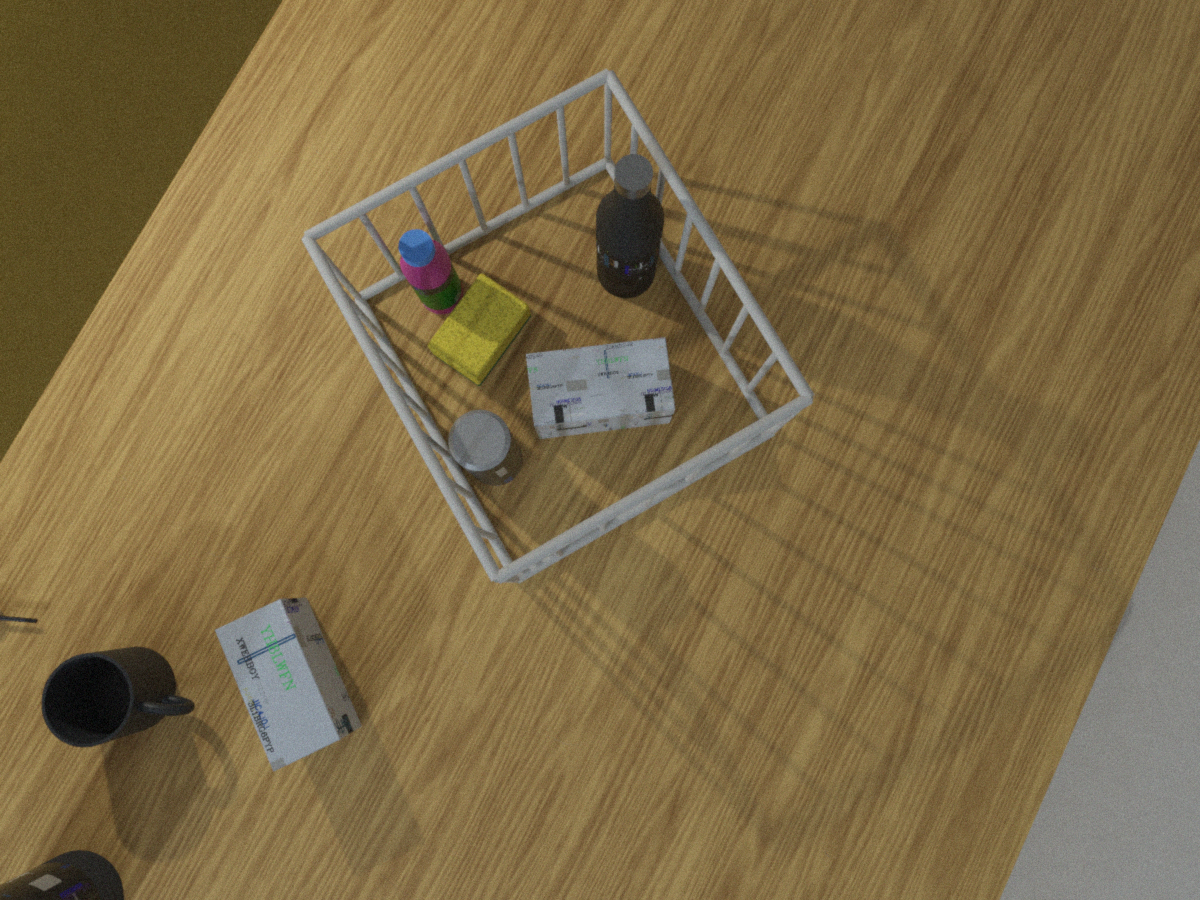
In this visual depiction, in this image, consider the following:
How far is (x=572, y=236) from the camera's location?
964 mm

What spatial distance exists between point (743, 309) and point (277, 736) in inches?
21.49

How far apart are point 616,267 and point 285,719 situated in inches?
19.67

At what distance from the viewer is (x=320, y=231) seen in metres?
0.78

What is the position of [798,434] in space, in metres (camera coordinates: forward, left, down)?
(0.935, -0.197, -0.015)

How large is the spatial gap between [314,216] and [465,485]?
0.32m

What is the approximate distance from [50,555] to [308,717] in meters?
0.33

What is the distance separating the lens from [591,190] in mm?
971

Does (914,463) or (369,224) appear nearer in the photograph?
(369,224)

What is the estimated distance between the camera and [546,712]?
0.90 meters

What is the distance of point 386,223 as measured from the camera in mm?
966

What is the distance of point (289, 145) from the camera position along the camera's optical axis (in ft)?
3.21

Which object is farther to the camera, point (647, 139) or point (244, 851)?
point (244, 851)

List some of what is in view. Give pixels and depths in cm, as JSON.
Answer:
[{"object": "sponge", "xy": [480, 329], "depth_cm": 91.3}, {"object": "bottle", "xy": [430, 272], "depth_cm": 84.6}]

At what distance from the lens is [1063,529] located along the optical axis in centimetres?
92.1

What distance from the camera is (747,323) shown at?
951 millimetres

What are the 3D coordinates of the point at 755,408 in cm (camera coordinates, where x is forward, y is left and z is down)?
(92.8, -15.3, -4.1)

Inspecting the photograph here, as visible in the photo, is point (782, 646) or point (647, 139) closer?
point (647, 139)
